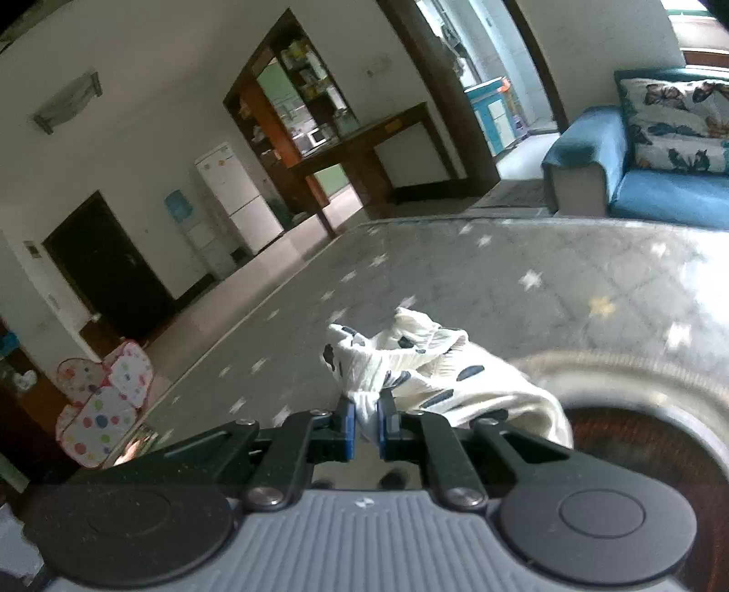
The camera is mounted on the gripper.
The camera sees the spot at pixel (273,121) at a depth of 3.9 meters.
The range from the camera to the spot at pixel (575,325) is 0.2 meters.
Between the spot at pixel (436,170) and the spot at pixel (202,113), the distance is 3.5 meters.
